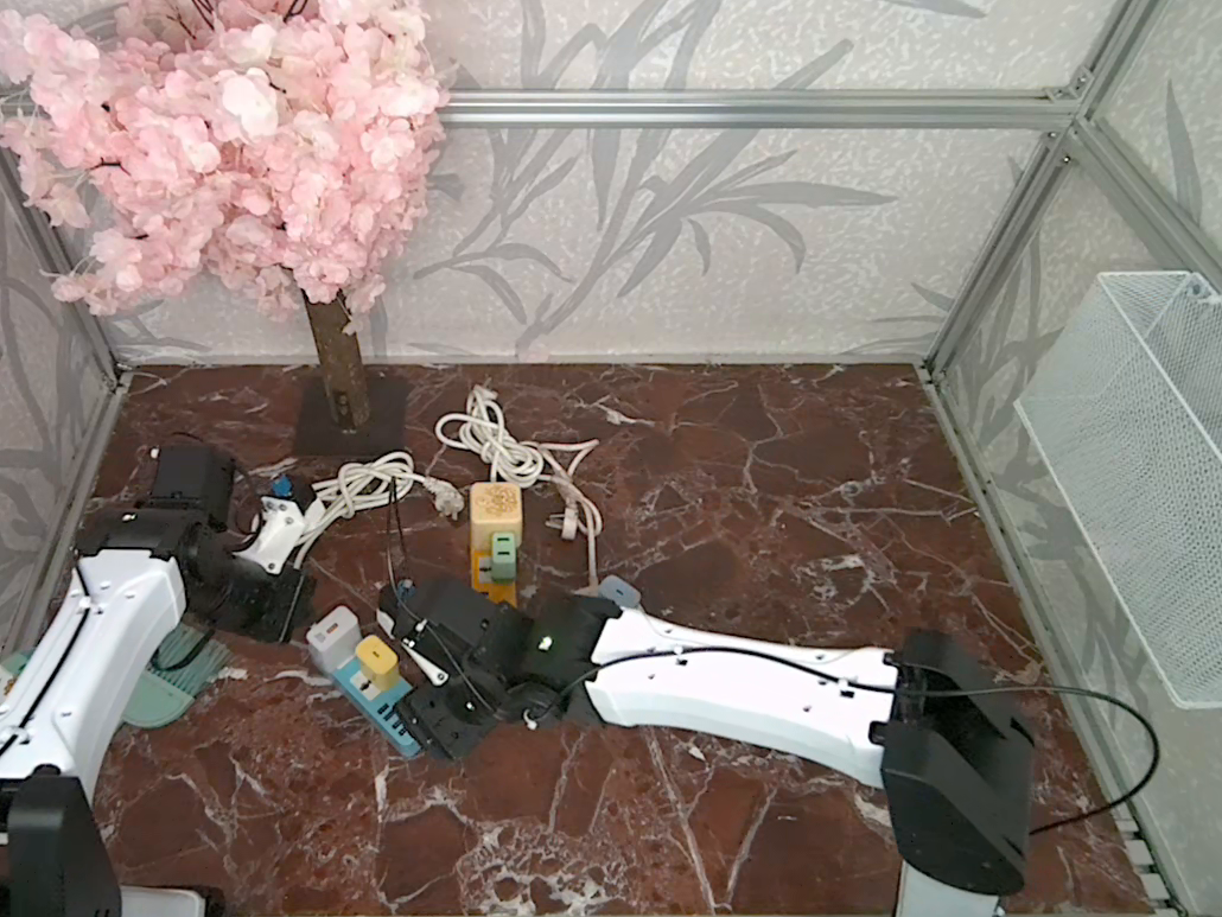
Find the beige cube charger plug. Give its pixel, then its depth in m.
(496, 505), 0.971 m
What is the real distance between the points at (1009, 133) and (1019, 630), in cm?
56.6
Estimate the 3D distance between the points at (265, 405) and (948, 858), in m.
0.940
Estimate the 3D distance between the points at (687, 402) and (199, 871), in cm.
79.8
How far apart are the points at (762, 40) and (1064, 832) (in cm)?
84.6
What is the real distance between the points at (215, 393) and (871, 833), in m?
0.937
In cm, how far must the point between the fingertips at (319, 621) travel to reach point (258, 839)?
21.5
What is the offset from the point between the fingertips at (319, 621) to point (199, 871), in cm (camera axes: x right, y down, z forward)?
-10.7, 22.9, -2.5
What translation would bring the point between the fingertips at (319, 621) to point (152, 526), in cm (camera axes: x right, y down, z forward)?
-7.0, -11.5, -23.8
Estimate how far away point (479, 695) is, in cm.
61.6
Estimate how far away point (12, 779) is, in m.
0.432
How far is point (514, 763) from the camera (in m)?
0.878
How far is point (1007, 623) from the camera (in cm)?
97.4
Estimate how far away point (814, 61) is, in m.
0.947
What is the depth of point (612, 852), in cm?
82.4
